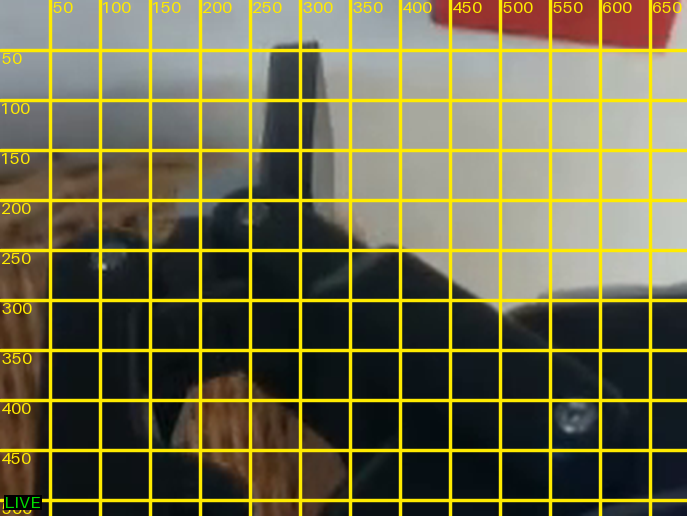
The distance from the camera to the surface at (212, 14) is 37.7 cm.
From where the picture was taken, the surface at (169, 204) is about 33.3 cm away.
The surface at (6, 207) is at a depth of 33.7 cm.
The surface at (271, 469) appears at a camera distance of 44.0 cm.
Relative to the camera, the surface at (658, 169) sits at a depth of 40.0 cm.
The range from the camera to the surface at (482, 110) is 39.1 cm.
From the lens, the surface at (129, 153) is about 39.7 cm away.
